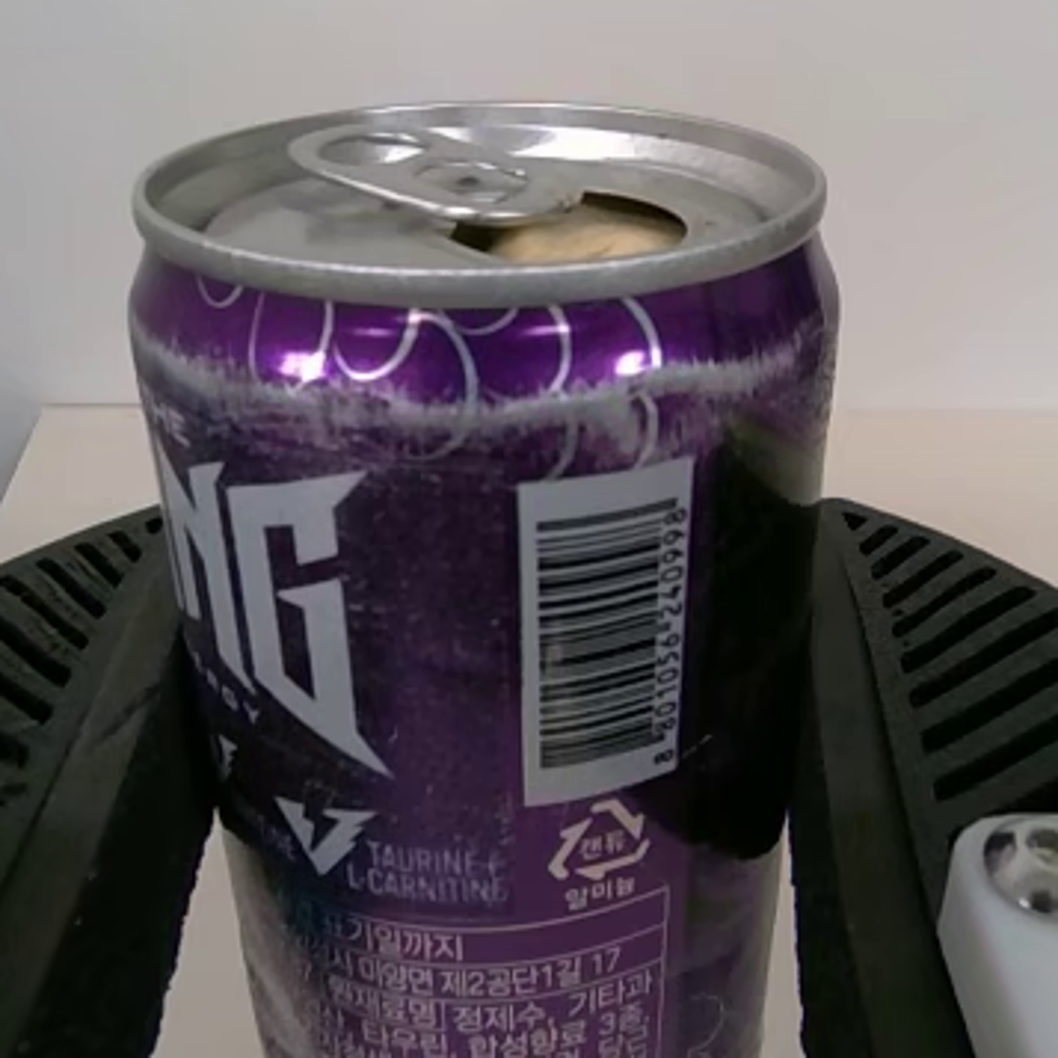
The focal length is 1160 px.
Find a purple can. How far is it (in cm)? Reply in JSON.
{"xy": [440, 437], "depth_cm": 7.5}
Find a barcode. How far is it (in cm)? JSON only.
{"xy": [609, 629], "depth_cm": 8.4}
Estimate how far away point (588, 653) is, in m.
0.084
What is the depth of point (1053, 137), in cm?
34.2
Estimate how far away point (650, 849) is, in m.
0.095
